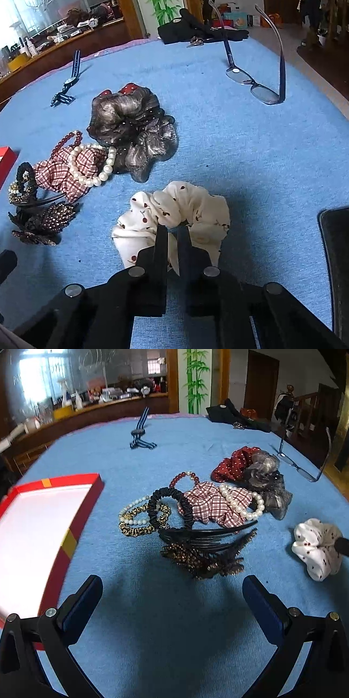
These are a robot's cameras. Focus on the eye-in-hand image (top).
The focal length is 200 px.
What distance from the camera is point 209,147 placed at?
0.741 feet

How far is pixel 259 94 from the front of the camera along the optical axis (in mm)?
275

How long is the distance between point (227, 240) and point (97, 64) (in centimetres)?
58.7

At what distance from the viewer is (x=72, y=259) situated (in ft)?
0.56

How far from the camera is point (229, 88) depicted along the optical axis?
0.30 meters

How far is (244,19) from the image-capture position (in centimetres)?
286.2

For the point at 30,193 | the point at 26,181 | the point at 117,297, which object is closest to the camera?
the point at 117,297

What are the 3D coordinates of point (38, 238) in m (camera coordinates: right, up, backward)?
(-0.143, -0.067, -0.171)

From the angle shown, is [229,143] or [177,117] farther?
[177,117]

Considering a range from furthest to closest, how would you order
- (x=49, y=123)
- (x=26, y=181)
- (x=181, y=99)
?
(x=49, y=123), (x=181, y=99), (x=26, y=181)

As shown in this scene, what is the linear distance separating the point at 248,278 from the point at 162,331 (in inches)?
3.14

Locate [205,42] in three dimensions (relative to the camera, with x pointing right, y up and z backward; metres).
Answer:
(0.084, 0.356, -0.458)

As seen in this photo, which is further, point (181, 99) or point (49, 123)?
point (49, 123)

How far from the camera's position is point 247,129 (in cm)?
23.3

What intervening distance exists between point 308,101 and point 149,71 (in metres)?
0.31

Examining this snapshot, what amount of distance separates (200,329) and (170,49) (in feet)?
1.84

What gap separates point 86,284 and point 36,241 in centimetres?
8.2

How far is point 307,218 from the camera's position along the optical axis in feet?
0.50

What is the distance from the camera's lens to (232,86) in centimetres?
29.8

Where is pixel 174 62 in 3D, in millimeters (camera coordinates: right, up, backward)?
(2, 246, -398)

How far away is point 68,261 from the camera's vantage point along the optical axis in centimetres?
16.9

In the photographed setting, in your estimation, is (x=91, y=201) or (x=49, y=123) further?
(x=49, y=123)

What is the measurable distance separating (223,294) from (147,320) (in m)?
0.10
